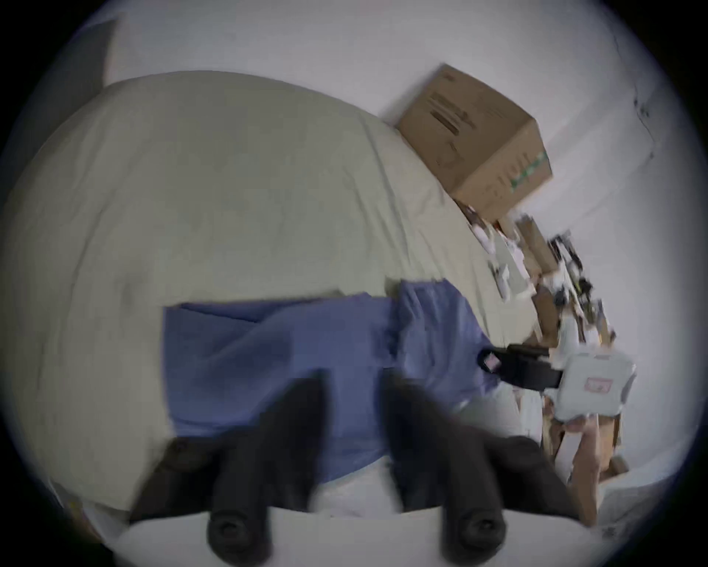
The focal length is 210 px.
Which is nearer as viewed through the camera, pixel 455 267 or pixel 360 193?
pixel 360 193

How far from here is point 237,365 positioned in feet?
0.496

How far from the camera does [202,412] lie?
0.120 m

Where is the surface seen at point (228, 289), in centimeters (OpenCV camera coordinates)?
(-12.5, 0.6, 18.5)

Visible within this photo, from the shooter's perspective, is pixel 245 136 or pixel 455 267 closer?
pixel 245 136

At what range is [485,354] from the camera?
254 millimetres

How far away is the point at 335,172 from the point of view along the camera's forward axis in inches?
14.85

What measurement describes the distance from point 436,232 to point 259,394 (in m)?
0.498

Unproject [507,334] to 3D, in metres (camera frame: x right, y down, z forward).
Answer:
(0.450, 0.147, 0.497)

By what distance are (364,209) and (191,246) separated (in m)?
0.284

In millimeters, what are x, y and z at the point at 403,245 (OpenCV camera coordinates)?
(92, -73, 379)

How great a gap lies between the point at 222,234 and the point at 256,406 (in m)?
0.183

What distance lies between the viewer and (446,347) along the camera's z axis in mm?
280

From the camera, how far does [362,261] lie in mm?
300

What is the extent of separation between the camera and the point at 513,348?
22.4 cm

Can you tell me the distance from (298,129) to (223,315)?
1.490ft

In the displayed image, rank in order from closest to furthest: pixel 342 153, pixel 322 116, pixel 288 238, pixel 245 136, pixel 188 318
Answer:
pixel 188 318, pixel 288 238, pixel 245 136, pixel 342 153, pixel 322 116

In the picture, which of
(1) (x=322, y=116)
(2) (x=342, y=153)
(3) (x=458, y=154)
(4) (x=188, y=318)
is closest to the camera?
(4) (x=188, y=318)

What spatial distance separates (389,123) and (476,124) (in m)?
0.515

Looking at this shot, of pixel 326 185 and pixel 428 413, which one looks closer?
pixel 428 413

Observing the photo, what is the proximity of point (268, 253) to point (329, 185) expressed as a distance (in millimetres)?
195

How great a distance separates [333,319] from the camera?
220 mm

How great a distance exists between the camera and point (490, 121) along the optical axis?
0.540m
